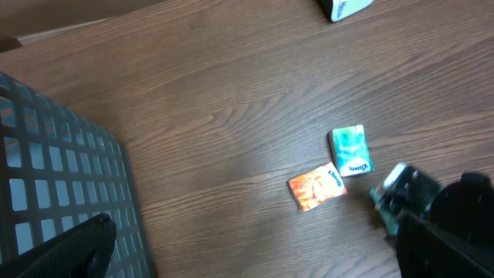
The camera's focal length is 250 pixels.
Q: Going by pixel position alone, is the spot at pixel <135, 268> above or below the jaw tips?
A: Below.
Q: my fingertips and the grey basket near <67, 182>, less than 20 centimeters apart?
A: No.
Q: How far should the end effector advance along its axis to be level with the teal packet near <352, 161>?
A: 25.4 centimeters.
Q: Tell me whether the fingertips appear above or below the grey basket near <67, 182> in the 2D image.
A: Below.
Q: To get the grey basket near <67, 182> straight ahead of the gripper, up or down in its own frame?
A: Down.
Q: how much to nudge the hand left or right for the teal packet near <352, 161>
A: 15.8 centimeters right.
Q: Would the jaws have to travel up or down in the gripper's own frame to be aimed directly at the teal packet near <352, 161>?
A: Down.
